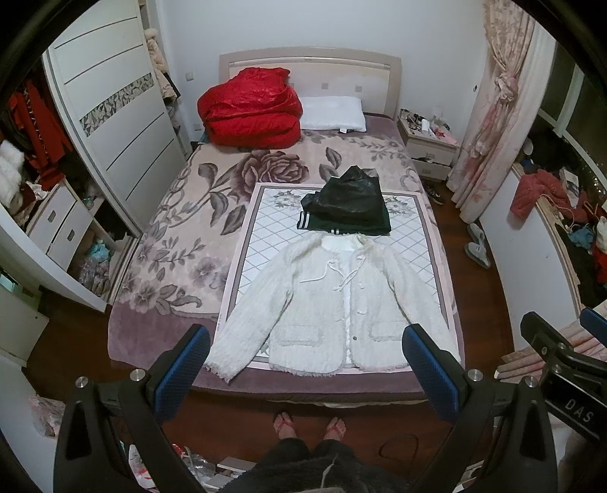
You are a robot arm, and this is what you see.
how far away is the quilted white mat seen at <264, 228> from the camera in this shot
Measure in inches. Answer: 38 inches
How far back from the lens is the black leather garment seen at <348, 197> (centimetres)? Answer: 91 centimetres
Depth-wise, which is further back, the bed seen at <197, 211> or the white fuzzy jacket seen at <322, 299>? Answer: The bed
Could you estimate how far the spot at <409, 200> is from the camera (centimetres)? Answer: 107 centimetres
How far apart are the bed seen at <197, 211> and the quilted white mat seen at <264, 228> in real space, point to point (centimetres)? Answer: 38 centimetres
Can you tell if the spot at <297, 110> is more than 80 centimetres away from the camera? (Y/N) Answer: Y
